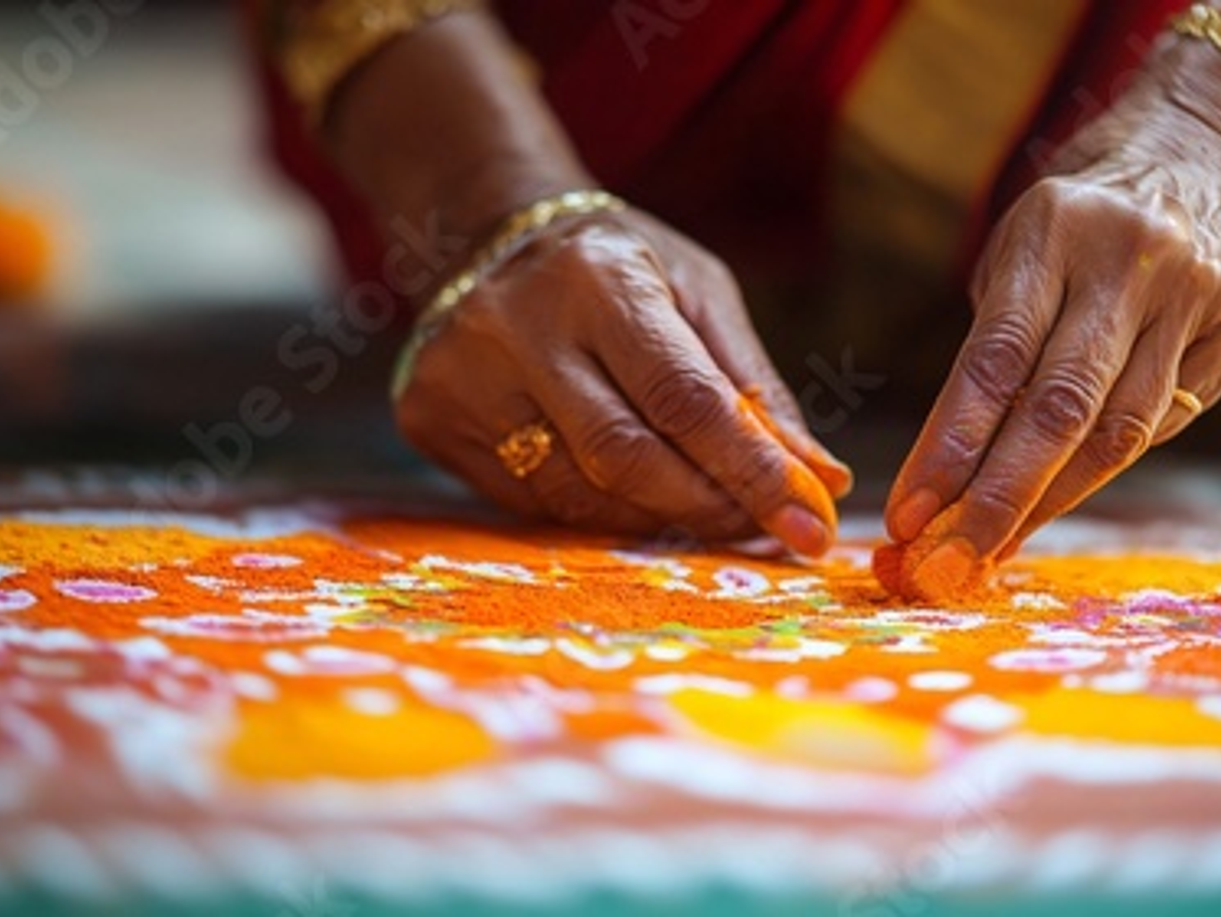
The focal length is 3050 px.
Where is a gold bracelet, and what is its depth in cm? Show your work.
Location: (492, 260)
Endpoints: (394, 365), (603, 191)
Size in pixels = √((603 - 394)² + (365 - 191)²) = 272 px
Real size ≈ 6.8 cm
Depth = focal length × real size / size in pixels = 3050 × 6.8 / 272 = 76.2 cm
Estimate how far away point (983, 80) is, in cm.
88.6
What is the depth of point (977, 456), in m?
0.670
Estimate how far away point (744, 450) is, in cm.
71.0
